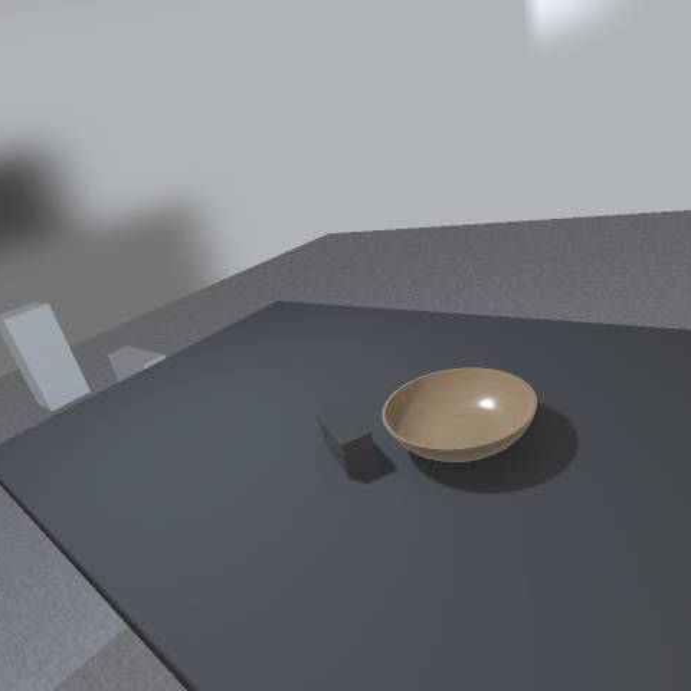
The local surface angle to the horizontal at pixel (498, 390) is 53 degrees.
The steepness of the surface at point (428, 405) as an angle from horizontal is 42 degrees.
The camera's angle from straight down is 67 degrees.
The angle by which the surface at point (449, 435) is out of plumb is 90 degrees.
